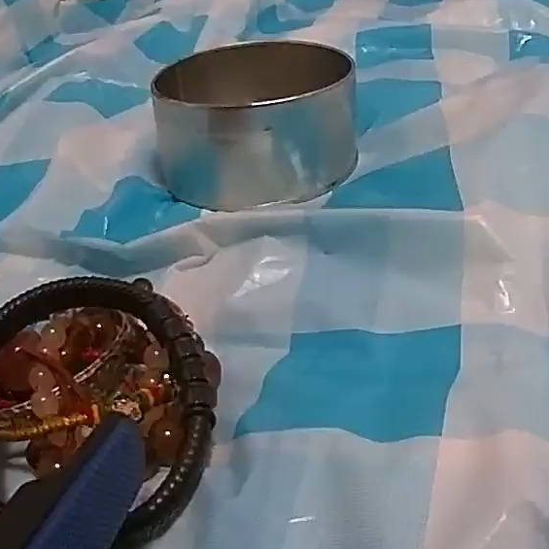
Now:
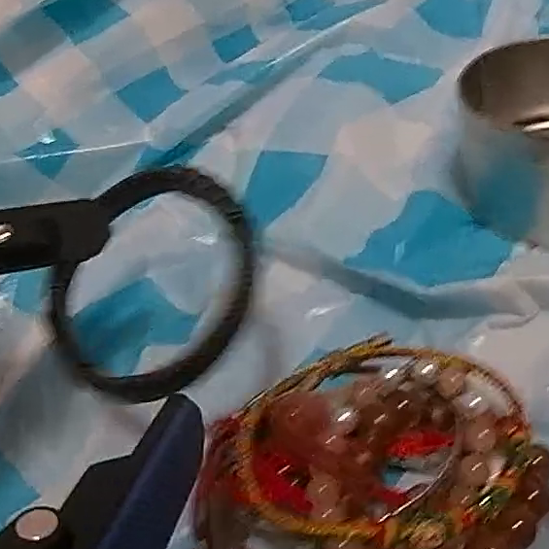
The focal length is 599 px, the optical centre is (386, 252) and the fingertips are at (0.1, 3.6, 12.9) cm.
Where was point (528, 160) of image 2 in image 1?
[205, 133]
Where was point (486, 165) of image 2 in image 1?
[175, 147]
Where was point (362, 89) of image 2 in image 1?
[83, 107]
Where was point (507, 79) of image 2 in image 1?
[198, 80]
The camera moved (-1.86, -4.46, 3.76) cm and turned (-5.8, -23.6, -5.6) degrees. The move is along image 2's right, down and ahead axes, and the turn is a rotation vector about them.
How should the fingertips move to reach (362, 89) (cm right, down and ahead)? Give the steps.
Same point in image 1: (83, 107)
Lens distortion: too large to triangulate
Depth by eye: about 31.5 cm
Right of the camera: about -1.3 cm
Down from the camera: about -8.8 cm
Offset = (right, down, depth) - fingertips = (-1.3, -8.8, 31.5) - (0.1, 3.6, 12.9) = (-1.4, -12.4, 18.6) cm
Is that point where the fingertips would close? no
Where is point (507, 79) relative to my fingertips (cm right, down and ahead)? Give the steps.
Same point in image 1: (198, 80)
Lens distortion: large, but it mostly cancels out here
Without the rotation = (198, 80) rotated by (5.8, 23.6, 5.6) degrees = (469, 13)
Parallax in y = 13 - 79 = -66 px
Pixels from centre = 13 - 252 = -239 px
Depth = (focal length * move down - pixels from centre * move ahead) / parallax = (599 * (-4.46) - (-239) * 3.76) / (-66) = (-2671.54 - (-898.64)) / (-66) = -1772.9 / (-66) = 26.9 cm
Right of the camera: about 5.7 cm
Down from the camera: about -8.1 cm
Offset = (right, down, depth) - fingertips = (5.7, -8.1, 26.9) - (0.1, 3.6, 12.9) = (5.6, -11.7, 14.0) cm
Is that point where the fingertips would close? no
